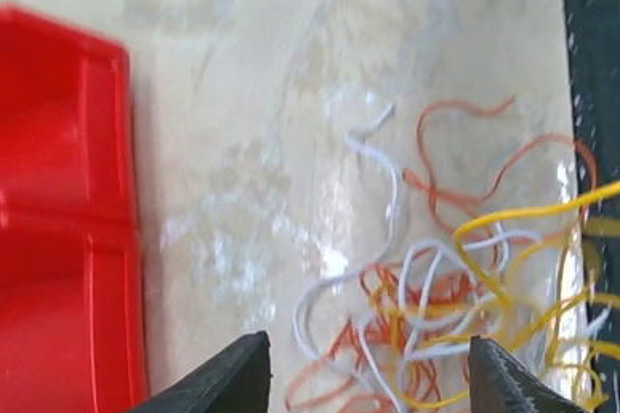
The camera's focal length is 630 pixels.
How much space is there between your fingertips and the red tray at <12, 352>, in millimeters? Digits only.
299

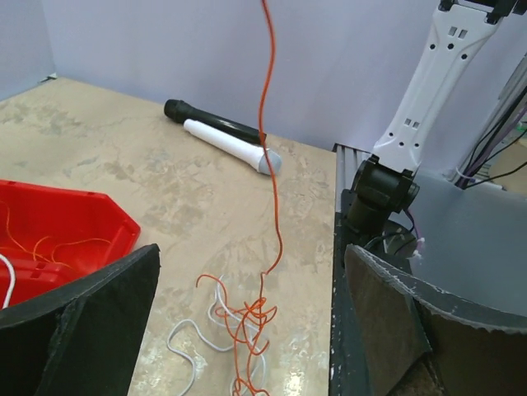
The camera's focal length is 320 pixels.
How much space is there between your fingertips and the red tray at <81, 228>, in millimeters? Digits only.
348

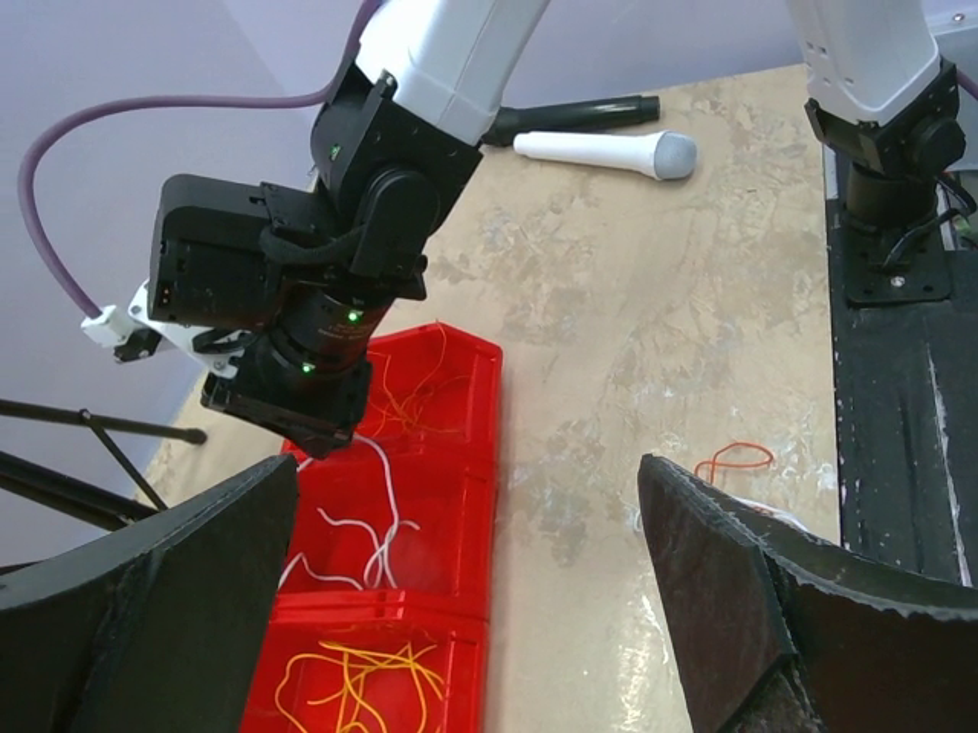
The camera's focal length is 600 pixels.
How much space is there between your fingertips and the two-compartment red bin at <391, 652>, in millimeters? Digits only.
352

